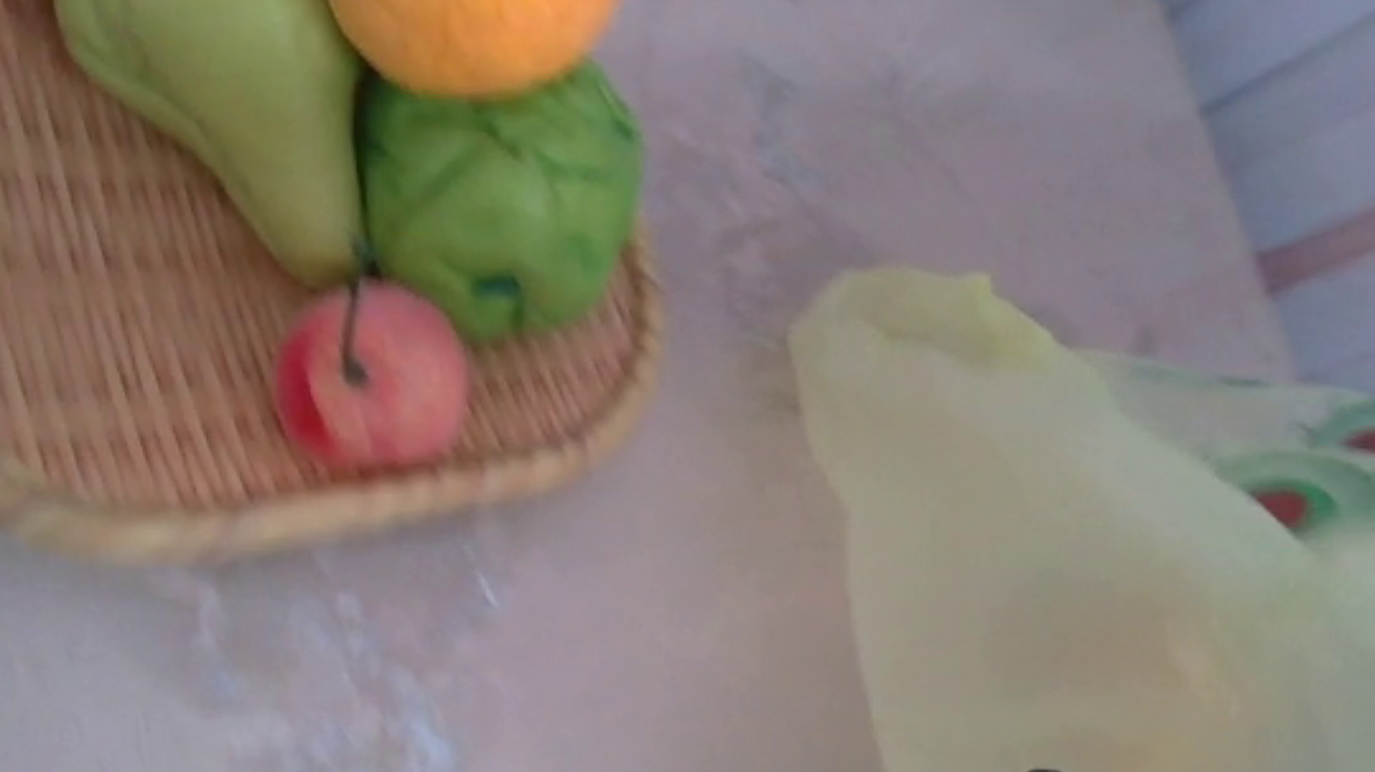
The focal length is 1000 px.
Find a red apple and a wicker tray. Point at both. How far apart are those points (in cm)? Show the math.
Red apple: at (373, 378), depth ≈ 21.3 cm
Wicker tray: at (67, 309), depth ≈ 21.5 cm
Difference across the image ≈ 6.9 cm
Depth difference = 21.5 - 21.3 = 0.2 cm
Distance = √(difference across the image² + depth difference²) = √(6.9² + 0.2²) = 6.9 cm
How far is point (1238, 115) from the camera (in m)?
0.648
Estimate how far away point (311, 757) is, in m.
0.231
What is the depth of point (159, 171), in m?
0.237
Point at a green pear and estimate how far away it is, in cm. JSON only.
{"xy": [192, 8], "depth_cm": 19.7}
